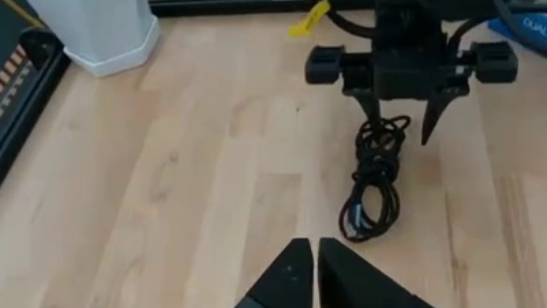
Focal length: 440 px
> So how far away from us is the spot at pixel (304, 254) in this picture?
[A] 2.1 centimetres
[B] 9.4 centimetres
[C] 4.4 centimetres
[B]
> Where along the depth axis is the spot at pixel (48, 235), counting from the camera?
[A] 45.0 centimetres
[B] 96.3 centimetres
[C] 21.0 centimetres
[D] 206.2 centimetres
[A]
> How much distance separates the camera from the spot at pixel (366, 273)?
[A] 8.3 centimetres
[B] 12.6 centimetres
[A]
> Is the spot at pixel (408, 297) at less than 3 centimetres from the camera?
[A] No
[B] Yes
[A]
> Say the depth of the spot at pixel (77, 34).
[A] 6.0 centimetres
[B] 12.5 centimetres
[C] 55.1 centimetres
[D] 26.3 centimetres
[C]
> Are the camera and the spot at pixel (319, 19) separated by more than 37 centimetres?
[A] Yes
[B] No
[A]
